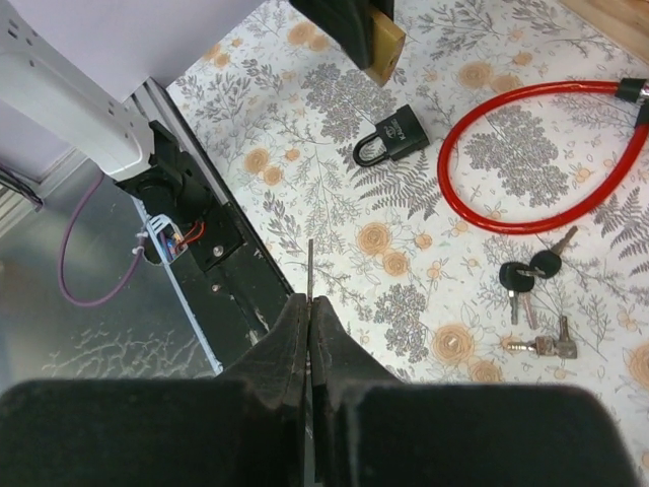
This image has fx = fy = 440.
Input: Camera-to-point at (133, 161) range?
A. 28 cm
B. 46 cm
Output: B.
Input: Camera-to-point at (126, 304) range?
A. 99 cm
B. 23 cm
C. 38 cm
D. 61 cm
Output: D.
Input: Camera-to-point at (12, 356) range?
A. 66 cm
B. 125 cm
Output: A.
